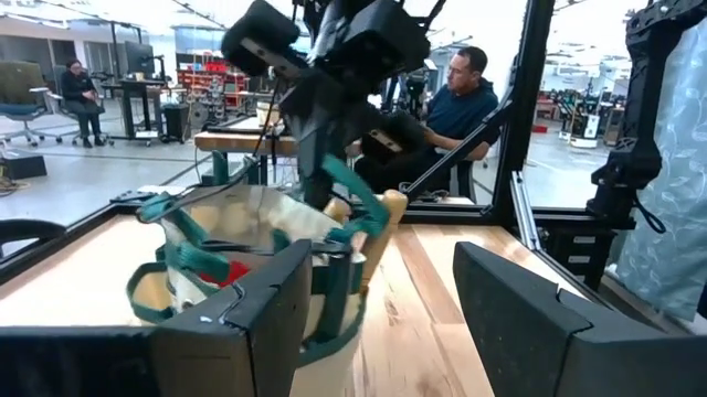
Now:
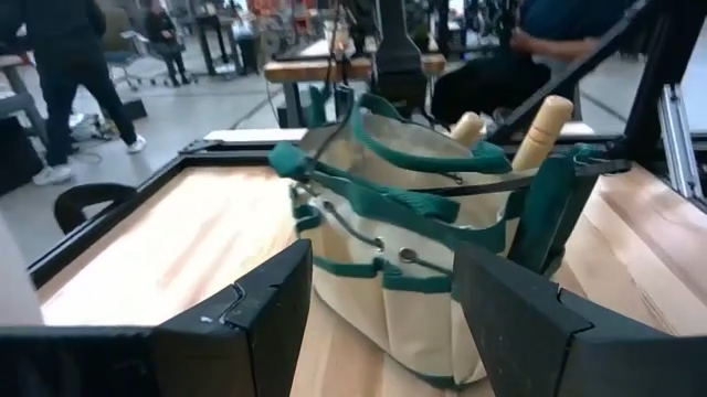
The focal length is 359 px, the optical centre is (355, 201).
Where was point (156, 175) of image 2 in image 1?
[85, 219]
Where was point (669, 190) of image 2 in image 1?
[521, 245]
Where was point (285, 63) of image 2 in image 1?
[216, 133]
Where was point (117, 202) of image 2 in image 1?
[44, 239]
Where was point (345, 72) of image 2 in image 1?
[274, 146]
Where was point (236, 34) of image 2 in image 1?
[163, 103]
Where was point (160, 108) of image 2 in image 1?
[63, 167]
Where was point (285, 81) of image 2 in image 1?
[215, 149]
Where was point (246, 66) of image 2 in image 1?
[170, 135]
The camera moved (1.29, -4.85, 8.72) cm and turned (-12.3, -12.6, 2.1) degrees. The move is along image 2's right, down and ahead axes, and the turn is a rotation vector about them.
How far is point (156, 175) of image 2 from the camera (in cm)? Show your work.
Same point in image 1: (85, 219)
Lens distortion: small
Without the rotation = (85, 219) rotated by (12.3, 12.6, -2.1) degrees = (190, 151)
Disparity in x = 190 − 156 = 34 px
Pixels from centre = 190 − 355 = -165 px
Depth = (focal length × move right − pixels from centre × move ahead) / disparity = (359 × 1.29 − (-165) × 8.72) / 34 = (463.11 − (-1438.8)) / 34 = 1901.91 / 34 = 55.9 cm
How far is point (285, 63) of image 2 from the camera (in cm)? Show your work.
Same point in image 1: (216, 133)
Lens distortion: small
Without the rotation = (216, 133) rotated by (12.3, 12.6, -2.1) degrees = (292, 59)
Disparity in x = 292 − 285 = 7 px, too small to triangulate
Depth by eye ≈ 159.8 cm
